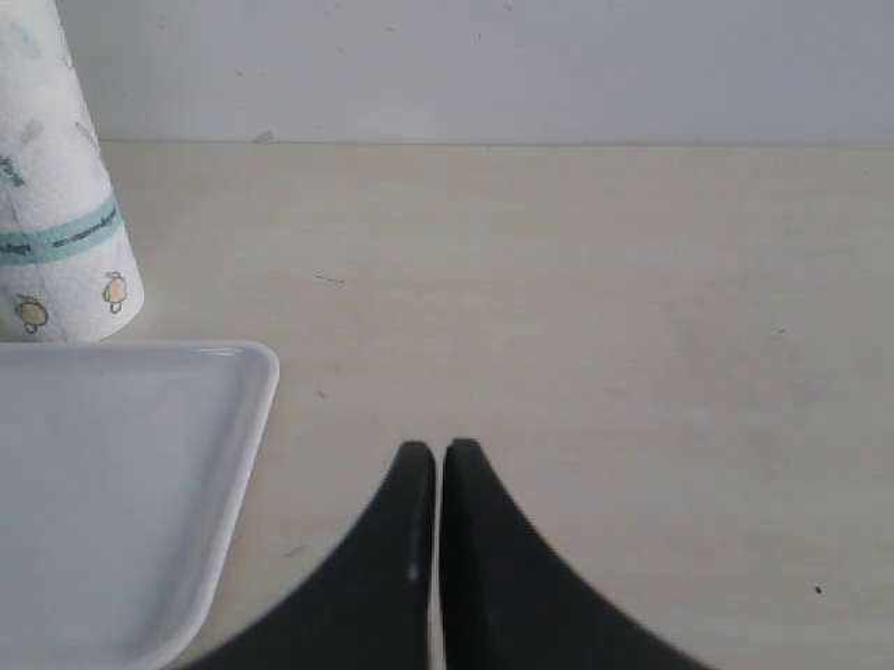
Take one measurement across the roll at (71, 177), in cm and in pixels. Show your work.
Actual span ≈ 15.9 cm
Opposite edges: (71, 60), (71, 339)
Span in pixels = 339 - 60 = 279 px
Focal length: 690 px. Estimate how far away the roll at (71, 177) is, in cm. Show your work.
Depth = focal length * actual span / span in pixels = 690 * 15.9 / 279 = 39.3 cm
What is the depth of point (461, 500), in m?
0.094
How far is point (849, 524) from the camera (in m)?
0.311
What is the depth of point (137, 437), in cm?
35.8
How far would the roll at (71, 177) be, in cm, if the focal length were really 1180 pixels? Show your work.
Depth = focal length * actual span / span in pixels = 1180 * 15.9 / 279 = 67.2 cm
